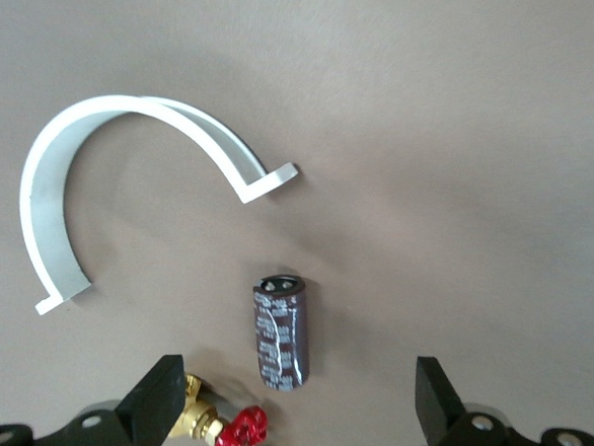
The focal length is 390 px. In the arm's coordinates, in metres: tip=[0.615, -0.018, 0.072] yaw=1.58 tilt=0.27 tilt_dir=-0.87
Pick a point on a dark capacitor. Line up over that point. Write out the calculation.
Dark capacitor: at (282, 332)
Spot straight below the gripper: (333, 301)
Offset right in the image ≈ -0.023 m
Offset up in the image ≈ -0.008 m
Image right, in the arm's axes = (cos(yaw), sin(yaw)) = (cos(1.58), sin(1.58)) = (-0.009, 1.000)
Image up, in the arm's axes = (-sin(yaw), cos(yaw)) = (-1.000, -0.009)
Move = offset right × image right + offset up × image up = -0.023 × (-0.009, 1.000) + (-0.008) × (-1.000, -0.009) = (0.008, -0.023) m
Target = tip + move = (0.615, -0.018) + (0.008, -0.023) = (0.623, -0.041) m
Length of the move = √(0.008² + (-0.023)²) = 0.024 m
Lined up before the move (within 0.02 m)? 0.024 ≥ 0.02, so no
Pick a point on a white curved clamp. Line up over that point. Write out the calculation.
White curved clamp: at (49, 188)
Spot straight below the gripper: (333, 301)
Offset right in the image ≈ -0.177 m
Offset up in the image ≈ 0.069 m
Image right, in the arm's axes = (cos(yaw), sin(yaw)) = (cos(1.58), sin(1.58)) = (-0.009, 1.000)
Image up, in the arm's axes = (-sin(yaw), cos(yaw)) = (-1.000, -0.009)
Move = offset right × image right + offset up × image up = -0.177 × (-0.009, 1.000) + 0.069 × (-1.000, -0.009) = (-0.067, -0.178) m
Target = tip + move = (0.615, -0.018) + (-0.067, -0.178) = (0.548, -0.196) m
Length of the move = √((-0.067)² + (-0.178)²) = 0.190 m
Lined up before the move (within 0.02 m)? 0.190 ≥ 0.02, so no
